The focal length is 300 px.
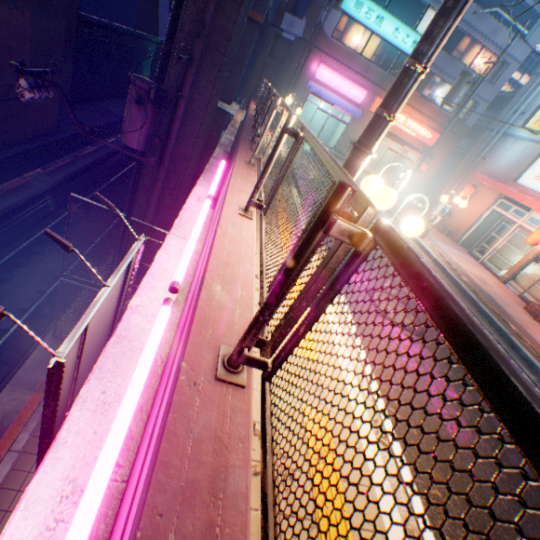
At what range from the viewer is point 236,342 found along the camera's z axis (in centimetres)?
210

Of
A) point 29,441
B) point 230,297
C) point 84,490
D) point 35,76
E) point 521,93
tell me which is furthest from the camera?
point 521,93

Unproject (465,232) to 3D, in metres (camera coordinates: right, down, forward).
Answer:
(10.84, -2.09, 17.02)

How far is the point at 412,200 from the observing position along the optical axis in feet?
89.4

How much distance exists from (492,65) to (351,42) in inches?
453

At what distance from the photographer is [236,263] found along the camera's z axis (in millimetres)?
2928

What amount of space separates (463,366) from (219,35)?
33.4ft

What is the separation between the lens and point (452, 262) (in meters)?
13.0

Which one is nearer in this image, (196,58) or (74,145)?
(196,58)

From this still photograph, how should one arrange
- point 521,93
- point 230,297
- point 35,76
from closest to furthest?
point 230,297
point 35,76
point 521,93

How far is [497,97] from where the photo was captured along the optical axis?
3270 centimetres

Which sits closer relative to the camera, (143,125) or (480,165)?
(143,125)

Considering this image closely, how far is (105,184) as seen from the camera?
18.4 m

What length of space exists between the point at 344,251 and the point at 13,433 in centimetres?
887

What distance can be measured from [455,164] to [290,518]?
1611 inches

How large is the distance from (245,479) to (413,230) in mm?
3621

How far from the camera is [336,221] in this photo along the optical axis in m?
1.27

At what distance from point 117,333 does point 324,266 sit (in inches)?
78.9

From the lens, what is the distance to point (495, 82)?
82.2 feet

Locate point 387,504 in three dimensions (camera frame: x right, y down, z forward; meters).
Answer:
(1.10, 2.20, 2.81)

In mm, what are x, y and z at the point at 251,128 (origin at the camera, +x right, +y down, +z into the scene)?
(-628, -4732, 9982)

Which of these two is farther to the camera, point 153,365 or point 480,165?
point 480,165

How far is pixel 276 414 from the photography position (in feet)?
9.84
